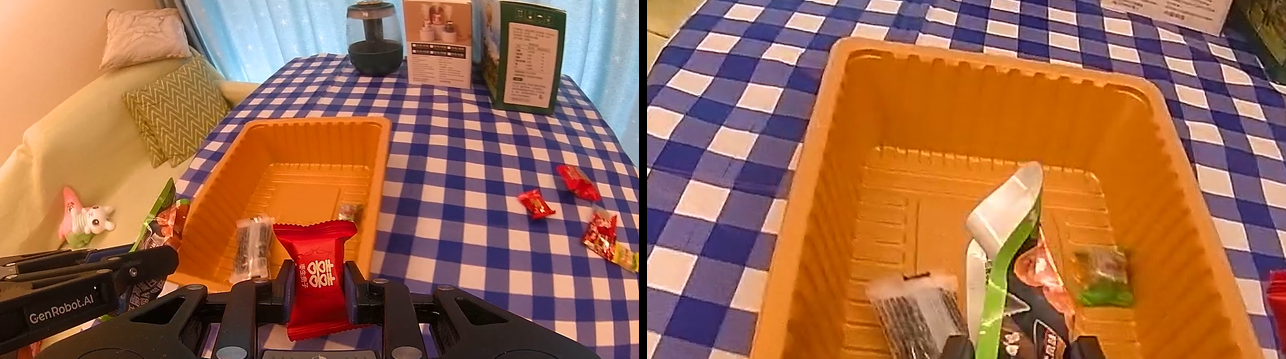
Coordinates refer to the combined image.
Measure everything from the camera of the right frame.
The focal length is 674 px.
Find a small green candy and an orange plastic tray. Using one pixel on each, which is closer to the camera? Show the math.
Small green candy: at (1102, 276), depth: about 37.0 cm
Orange plastic tray: at (829, 195), depth: about 32.8 cm
Compare the depths: 32.8 < 37.0
Answer: orange plastic tray
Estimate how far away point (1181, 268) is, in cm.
34.4
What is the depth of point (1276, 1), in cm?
62.9
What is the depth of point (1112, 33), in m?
0.63
